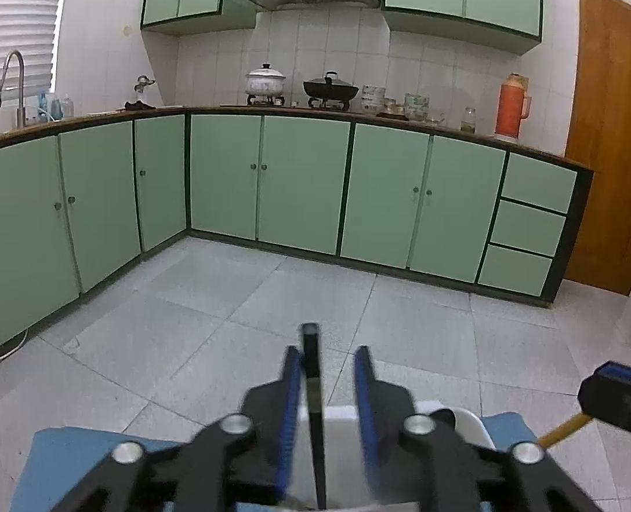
Is it the blue mat seen at (82, 460) or the grey tiled floor seen at (267, 310) that's farther from the camera? Answer in a sentence.
As for the blue mat seen at (82, 460) and the grey tiled floor seen at (267, 310), the farther away is the grey tiled floor.

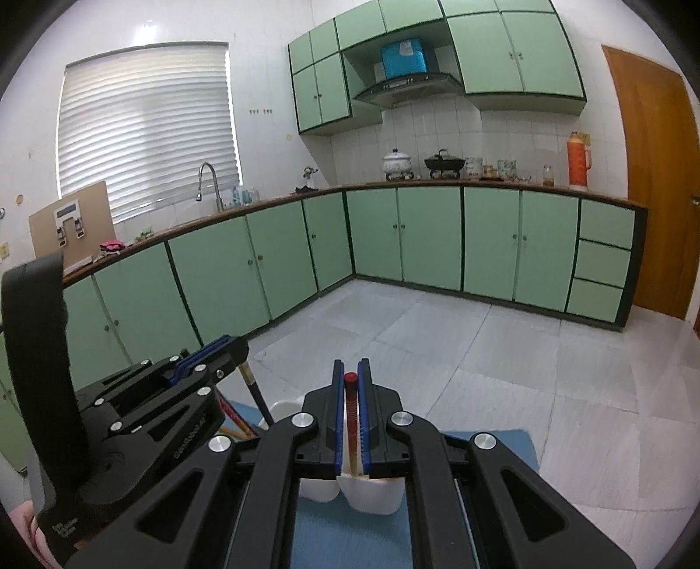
Is it the holder seen at (376, 495) or the point at (160, 256) that's farther from the camera? Answer in a sentence.
As for the holder seen at (376, 495) and the point at (160, 256), the farther away is the point at (160, 256).

